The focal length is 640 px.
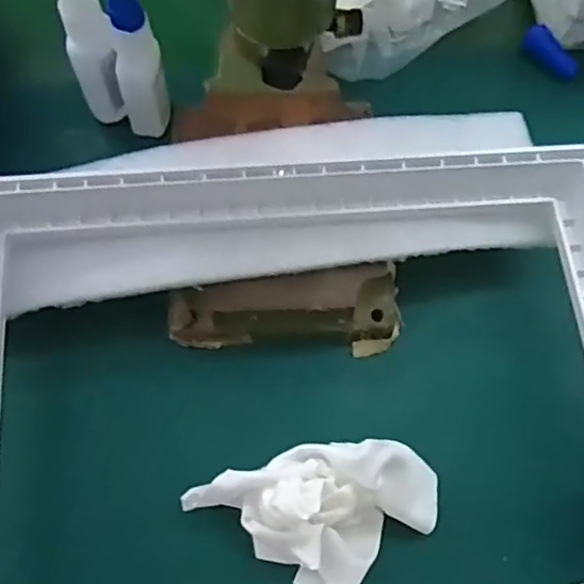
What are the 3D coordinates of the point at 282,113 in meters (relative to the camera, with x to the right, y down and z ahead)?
(-0.005, -0.099, 0.386)

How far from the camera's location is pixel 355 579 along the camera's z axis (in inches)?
11.67

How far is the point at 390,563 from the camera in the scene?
305mm

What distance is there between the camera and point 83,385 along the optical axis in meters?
0.338

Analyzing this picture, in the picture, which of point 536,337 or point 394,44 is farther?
point 394,44

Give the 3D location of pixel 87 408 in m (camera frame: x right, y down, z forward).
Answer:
(-0.109, 0.064, 0.337)

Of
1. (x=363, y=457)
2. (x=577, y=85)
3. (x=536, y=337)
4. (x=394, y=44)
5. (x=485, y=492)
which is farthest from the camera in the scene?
(x=577, y=85)

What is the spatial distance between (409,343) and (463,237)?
65mm

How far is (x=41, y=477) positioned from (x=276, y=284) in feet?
0.519

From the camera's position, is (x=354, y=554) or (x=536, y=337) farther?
(x=536, y=337)

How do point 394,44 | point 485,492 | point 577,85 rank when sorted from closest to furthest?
point 485,492 < point 394,44 < point 577,85

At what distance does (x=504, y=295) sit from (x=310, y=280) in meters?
0.123

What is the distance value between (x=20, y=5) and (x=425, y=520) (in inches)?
16.99

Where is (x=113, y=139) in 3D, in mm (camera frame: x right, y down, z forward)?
(-112, -92, 418)

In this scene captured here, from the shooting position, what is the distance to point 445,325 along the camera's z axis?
37.2 centimetres

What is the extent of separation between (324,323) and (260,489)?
3.84 inches

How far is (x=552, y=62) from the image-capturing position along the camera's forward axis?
1.445 ft

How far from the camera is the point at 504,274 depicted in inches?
15.18

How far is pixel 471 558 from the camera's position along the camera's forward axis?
31.0 cm

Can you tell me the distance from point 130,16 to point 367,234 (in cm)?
16.5

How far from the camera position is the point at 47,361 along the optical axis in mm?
332

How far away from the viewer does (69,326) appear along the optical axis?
0.336 metres
